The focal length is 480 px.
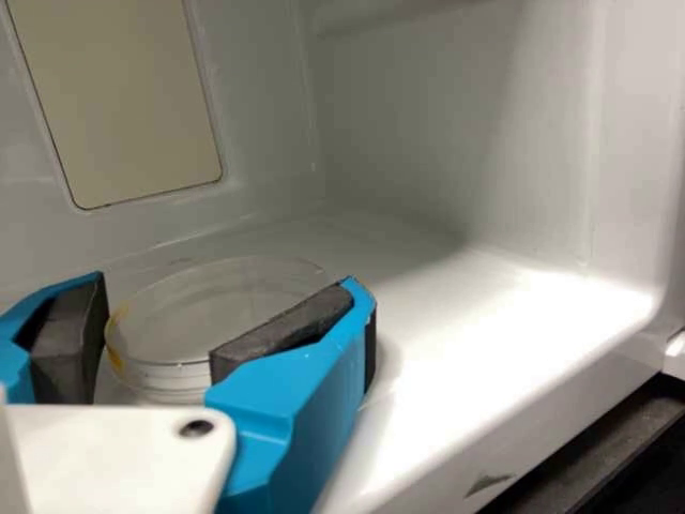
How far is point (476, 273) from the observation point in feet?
0.638

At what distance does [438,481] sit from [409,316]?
62mm

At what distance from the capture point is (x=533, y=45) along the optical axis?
17.1 centimetres

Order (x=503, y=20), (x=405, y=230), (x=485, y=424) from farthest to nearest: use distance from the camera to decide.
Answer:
1. (x=405, y=230)
2. (x=503, y=20)
3. (x=485, y=424)

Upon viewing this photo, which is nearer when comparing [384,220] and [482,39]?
[482,39]

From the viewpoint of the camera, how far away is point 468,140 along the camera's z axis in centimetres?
20.3

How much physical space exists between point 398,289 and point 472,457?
76 millimetres

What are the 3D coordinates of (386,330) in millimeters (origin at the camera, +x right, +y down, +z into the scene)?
(16, 26, 165)

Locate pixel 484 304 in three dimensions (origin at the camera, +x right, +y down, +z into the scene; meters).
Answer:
(0.052, 0.019, 0.173)

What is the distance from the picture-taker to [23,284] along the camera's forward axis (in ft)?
0.706

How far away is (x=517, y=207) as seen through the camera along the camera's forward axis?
19.5 centimetres

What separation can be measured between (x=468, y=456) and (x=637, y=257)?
0.095 meters

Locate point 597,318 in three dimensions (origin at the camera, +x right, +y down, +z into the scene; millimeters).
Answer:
(85, 22, 160)

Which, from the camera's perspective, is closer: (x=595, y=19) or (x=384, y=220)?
(x=595, y=19)

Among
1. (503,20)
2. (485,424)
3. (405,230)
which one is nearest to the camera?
(485,424)

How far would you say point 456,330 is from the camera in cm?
16.1

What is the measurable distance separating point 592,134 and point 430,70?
7.4 cm

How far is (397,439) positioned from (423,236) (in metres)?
0.126

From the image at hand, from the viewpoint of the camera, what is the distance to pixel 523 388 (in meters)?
0.134

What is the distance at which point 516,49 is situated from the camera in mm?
176

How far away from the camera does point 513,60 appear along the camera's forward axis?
7.00 inches

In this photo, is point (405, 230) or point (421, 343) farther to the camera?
point (405, 230)

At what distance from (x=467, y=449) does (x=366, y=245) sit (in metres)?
0.120
